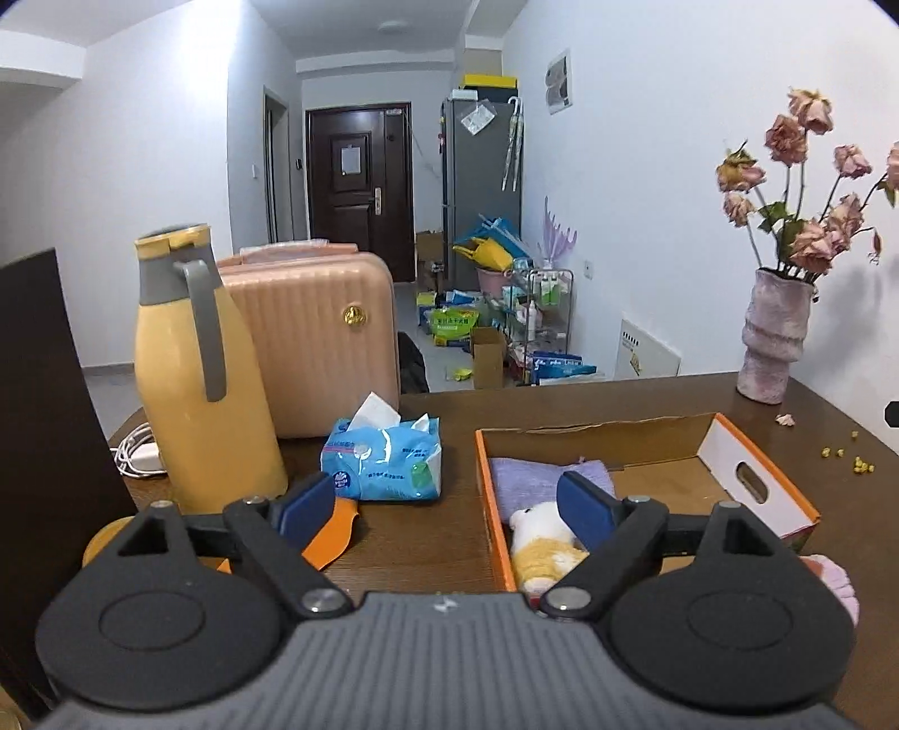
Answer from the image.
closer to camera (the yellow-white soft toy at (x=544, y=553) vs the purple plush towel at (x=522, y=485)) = the yellow-white soft toy
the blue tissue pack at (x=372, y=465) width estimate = 7.9 cm
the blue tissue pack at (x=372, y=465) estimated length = 13.0 cm
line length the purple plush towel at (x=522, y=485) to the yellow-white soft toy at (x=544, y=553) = 11.0 cm
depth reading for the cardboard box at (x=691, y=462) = 48.8 cm
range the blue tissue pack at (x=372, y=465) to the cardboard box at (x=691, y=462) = 41.1 cm
